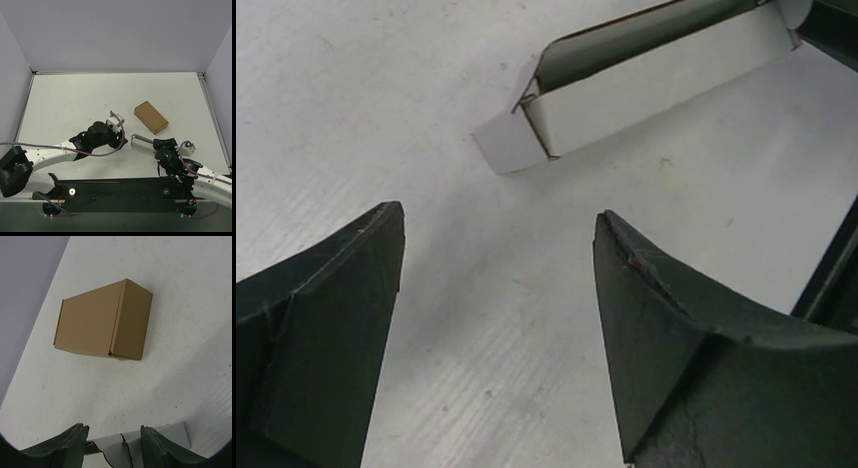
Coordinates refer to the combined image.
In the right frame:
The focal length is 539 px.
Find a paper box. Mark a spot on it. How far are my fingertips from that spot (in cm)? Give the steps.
Where the fingertips would meet: pixel (496, 220), depth ≈ 14.9 cm
Paper box: pixel (661, 83), depth ≈ 21.3 cm
Forward = object depth − fingertip depth = 21.3 − 14.9 = 6.4 cm
Right of the fingertips ≈ 6.3 cm
Down from the fingertips ≈ -4.6 cm
Distance = √(forward² + right² + down²) = √(6.4² + 6.3² + (-4.6)²) = 10.1 cm
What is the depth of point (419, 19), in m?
0.281
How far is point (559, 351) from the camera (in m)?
0.258
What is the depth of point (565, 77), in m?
0.208
